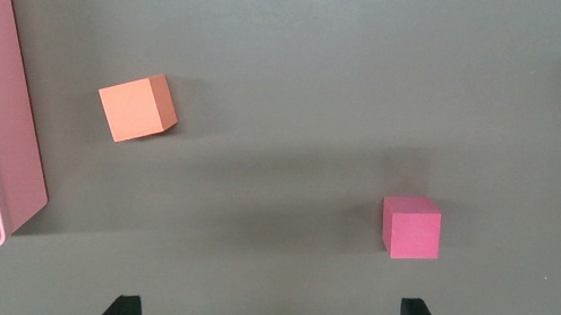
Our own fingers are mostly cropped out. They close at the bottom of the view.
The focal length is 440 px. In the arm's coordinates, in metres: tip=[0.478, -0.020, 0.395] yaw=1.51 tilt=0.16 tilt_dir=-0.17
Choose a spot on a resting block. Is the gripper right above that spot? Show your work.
Resting block: at (411, 219)
Where the gripper would land: (297, 113)
Error right in the image ≈ 0.133 m
Error up in the image ≈ -0.117 m
Image right, in the arm's axes = (cos(yaw), sin(yaw)) = (cos(1.51), sin(1.51)) = (0.061, 0.998)
Image up, in the arm's axes = (-sin(yaw), cos(yaw)) = (-0.998, 0.061)
Move = error right × image right + error up × image up = 0.133 × (0.061, 0.998) + (-0.117) × (-0.998, 0.061) = (0.125, 0.126) m
Target = tip + move = (0.478, -0.020) + (0.125, 0.126) = (0.603, 0.106) m
Distance to move = √(0.125² + 0.126²) = 0.177 m
Lined up (within 0.02 m)? 0.177 ≥ 0.02, so no
